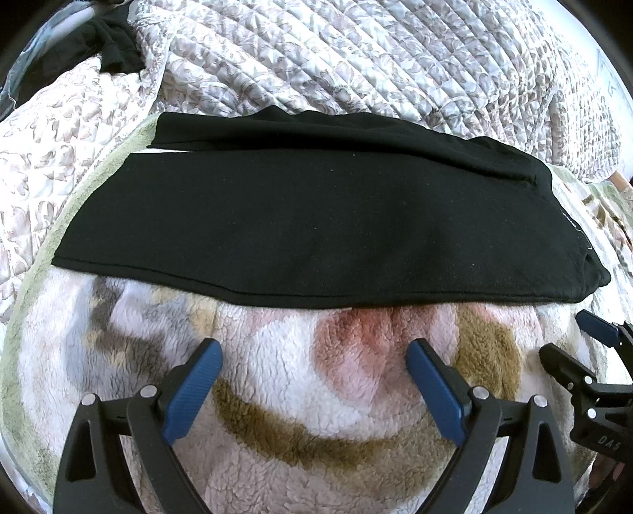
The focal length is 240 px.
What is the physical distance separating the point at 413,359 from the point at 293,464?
6.9cm

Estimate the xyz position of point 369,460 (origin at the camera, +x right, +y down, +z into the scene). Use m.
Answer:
(0.024, 0.079, 0.077)

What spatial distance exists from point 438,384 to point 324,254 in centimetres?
9.1

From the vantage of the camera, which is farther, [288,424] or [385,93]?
[385,93]

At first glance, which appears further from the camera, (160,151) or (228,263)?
(160,151)

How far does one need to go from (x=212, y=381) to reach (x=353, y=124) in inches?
12.03

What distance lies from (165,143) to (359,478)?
13.54 inches

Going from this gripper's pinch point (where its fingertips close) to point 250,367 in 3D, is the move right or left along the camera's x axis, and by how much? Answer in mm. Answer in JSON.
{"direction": "left", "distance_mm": 29}

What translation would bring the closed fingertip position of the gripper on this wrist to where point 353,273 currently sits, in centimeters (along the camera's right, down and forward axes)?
(2.2, -3.4, 0.1)

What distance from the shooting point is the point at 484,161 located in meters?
0.22

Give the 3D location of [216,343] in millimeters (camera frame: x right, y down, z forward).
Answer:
(-43, 32, 101)

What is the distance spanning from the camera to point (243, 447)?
0.260ft

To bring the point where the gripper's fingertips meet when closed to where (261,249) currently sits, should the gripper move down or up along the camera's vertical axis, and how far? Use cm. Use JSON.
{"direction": "up", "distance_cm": 4.8}

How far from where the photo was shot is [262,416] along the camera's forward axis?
9.0 cm

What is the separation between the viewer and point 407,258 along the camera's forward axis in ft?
0.44

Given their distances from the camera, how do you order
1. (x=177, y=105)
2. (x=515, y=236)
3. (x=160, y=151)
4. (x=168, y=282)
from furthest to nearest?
(x=177, y=105)
(x=160, y=151)
(x=515, y=236)
(x=168, y=282)

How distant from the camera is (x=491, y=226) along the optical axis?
0.519 feet

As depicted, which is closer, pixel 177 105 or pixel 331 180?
pixel 331 180

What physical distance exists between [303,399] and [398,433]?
1.81 inches

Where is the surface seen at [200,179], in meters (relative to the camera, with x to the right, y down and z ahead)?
(-0.091, -0.075, 0.174)

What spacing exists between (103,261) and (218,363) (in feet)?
0.37

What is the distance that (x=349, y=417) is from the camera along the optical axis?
0.298 feet

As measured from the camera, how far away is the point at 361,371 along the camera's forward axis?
10.5 cm

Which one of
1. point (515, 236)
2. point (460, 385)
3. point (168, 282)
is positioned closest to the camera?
point (460, 385)

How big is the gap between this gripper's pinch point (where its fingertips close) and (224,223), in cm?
8.9

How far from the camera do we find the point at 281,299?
0.411 feet

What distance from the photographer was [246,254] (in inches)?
5.39
